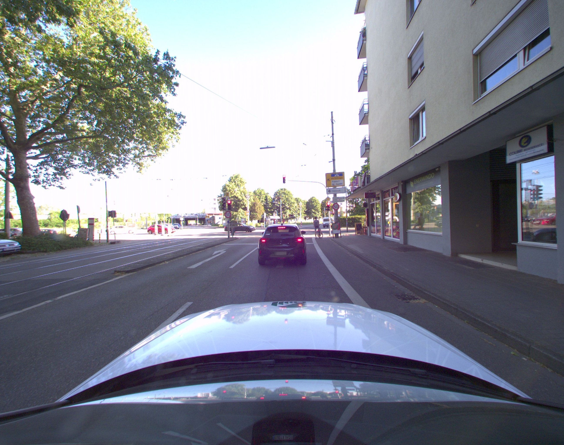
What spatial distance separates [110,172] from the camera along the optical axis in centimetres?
2163

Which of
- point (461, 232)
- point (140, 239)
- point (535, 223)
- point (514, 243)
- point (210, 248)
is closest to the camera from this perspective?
point (535, 223)

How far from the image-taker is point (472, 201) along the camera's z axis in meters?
6.96

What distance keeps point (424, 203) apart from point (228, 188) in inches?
2062

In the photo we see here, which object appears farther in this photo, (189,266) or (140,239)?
(140,239)

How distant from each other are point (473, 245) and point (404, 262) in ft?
8.34

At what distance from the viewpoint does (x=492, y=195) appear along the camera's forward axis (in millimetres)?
7099

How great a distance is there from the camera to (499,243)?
279 inches

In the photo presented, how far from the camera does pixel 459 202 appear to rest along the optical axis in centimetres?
703

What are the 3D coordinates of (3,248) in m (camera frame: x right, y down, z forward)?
(-15.12, 1.43, 11.30)

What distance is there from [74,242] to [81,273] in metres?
12.3

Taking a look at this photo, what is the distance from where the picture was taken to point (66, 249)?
1437 cm

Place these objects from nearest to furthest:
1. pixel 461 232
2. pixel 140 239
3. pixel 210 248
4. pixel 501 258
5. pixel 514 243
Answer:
pixel 514 243 < pixel 501 258 < pixel 461 232 < pixel 210 248 < pixel 140 239

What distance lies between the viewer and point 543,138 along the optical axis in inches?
165

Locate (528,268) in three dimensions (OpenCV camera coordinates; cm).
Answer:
(540, 105, 471)

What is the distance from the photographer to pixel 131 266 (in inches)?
271

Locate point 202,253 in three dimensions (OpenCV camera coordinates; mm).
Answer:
(-4147, 1569, 10444)

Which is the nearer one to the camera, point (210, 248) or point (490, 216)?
point (490, 216)

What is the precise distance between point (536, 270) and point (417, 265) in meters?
2.24

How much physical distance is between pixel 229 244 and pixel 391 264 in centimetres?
1045

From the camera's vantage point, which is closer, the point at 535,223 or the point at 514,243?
the point at 535,223

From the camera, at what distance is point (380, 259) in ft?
23.9

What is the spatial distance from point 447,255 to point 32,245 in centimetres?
2192
